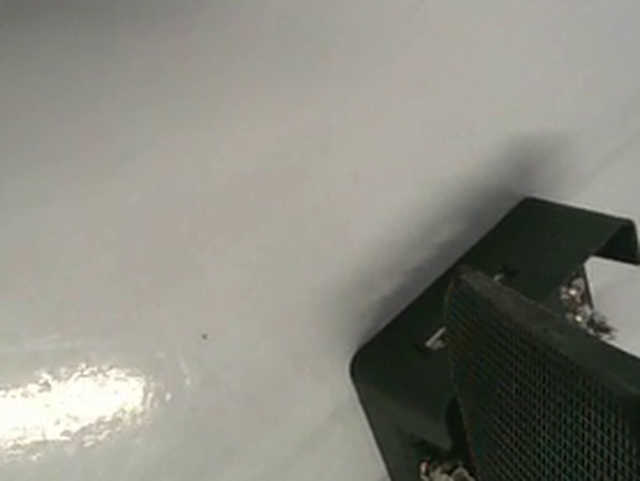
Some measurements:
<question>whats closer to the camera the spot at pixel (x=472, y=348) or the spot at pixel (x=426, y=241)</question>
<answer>The spot at pixel (x=472, y=348) is closer to the camera.</answer>
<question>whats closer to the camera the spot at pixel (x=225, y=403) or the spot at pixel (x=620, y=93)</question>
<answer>The spot at pixel (x=225, y=403) is closer to the camera.</answer>
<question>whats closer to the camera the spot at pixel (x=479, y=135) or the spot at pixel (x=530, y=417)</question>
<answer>The spot at pixel (x=530, y=417) is closer to the camera.</answer>
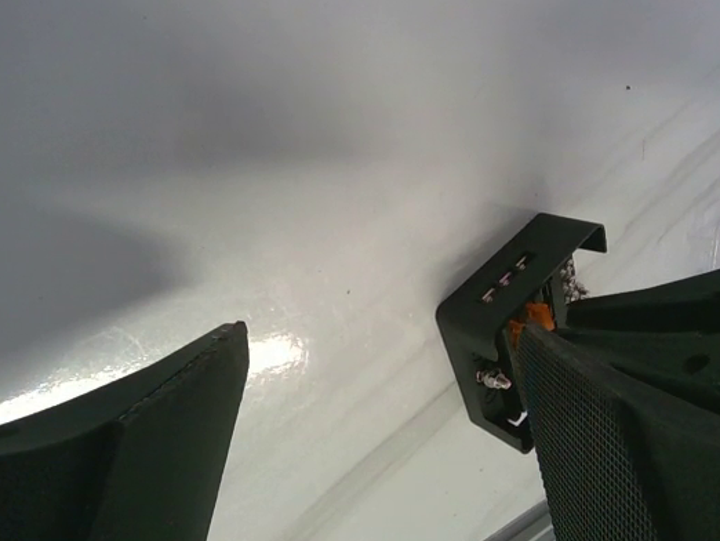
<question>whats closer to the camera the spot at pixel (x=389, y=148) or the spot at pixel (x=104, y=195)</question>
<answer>The spot at pixel (x=104, y=195) is closer to the camera.</answer>
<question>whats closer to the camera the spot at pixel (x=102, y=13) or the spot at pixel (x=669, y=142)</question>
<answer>The spot at pixel (x=102, y=13) is closer to the camera.</answer>
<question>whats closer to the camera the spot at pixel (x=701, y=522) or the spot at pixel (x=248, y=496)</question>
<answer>The spot at pixel (x=701, y=522) is closer to the camera.</answer>
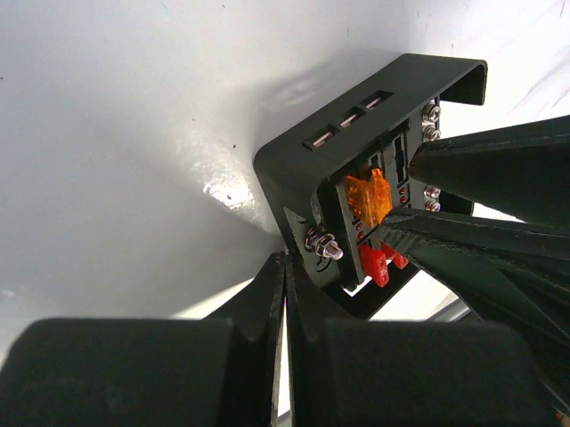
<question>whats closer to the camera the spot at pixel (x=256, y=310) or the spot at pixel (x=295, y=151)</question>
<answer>The spot at pixel (x=256, y=310) is closer to the camera.</answer>
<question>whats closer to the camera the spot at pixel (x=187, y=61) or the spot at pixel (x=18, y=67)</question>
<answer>The spot at pixel (x=18, y=67) is closer to the camera.</answer>
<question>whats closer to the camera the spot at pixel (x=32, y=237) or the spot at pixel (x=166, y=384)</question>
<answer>The spot at pixel (x=166, y=384) is closer to the camera.</answer>
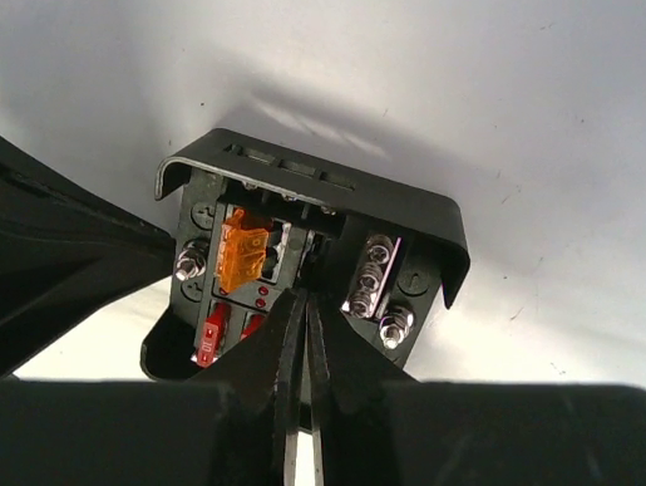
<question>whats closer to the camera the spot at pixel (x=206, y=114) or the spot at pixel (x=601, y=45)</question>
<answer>The spot at pixel (x=601, y=45) is closer to the camera.</answer>
